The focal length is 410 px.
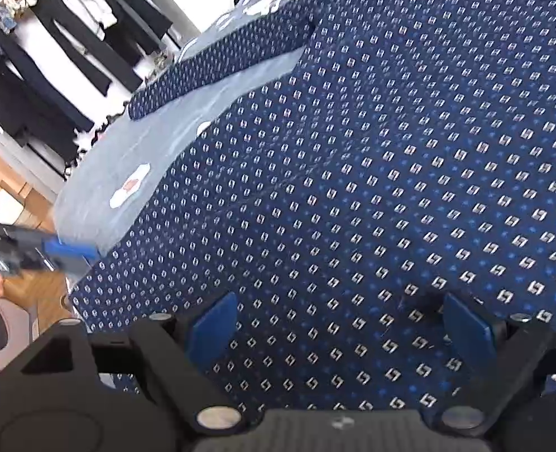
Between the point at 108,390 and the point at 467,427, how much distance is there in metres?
0.056

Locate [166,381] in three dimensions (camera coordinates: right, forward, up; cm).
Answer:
(-2.0, 6.8, -2.8)

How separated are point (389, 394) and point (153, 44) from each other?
6.791ft

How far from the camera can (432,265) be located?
0.559ft

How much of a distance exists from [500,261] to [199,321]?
0.120 metres

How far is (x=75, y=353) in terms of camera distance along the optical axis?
7.5 centimetres

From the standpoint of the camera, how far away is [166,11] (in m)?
1.875

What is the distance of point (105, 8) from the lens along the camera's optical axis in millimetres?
1674

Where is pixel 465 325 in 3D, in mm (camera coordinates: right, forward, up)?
(49, 101, -28)

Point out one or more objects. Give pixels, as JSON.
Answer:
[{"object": "navy sweater", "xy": [485, 113]}]

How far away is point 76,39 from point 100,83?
0.945 feet

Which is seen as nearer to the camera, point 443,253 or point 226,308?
point 226,308

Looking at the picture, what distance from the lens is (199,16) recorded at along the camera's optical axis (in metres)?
1.938

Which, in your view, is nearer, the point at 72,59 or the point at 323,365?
the point at 323,365

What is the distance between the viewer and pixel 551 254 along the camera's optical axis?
0.138 m

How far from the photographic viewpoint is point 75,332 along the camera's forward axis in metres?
0.082

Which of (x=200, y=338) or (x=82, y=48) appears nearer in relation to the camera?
(x=200, y=338)

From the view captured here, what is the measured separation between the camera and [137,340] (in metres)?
0.084
